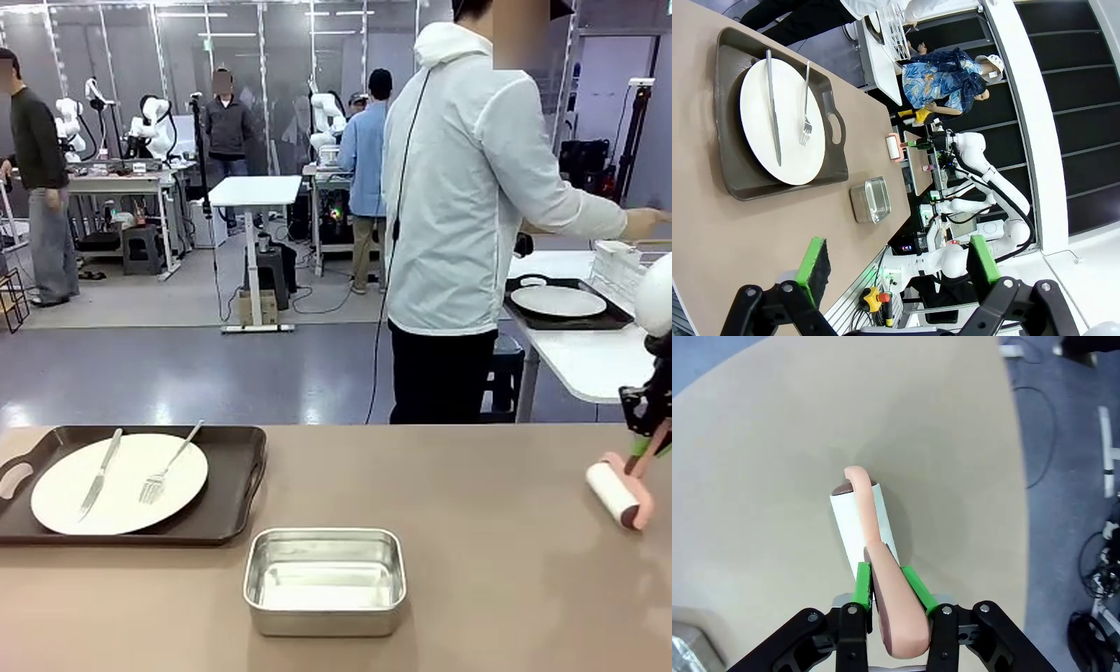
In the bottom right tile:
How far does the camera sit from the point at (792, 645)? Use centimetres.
8.1 centimetres
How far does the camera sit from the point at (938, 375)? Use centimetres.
21.3 centimetres
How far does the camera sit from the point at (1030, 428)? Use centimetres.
96.3 centimetres
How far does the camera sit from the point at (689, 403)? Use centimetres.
23.1 centimetres
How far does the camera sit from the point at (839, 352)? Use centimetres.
21.2 centimetres
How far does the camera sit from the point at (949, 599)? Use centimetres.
11.5 centimetres
